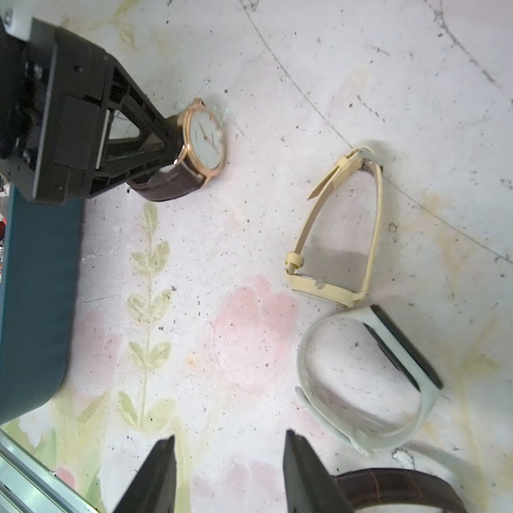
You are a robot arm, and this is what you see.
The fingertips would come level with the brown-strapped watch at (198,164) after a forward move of 13.9 centimeters.
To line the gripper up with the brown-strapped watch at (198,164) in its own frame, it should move 1.9 centimeters left and 5.8 centimeters up.
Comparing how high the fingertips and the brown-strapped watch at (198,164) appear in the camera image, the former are lower.
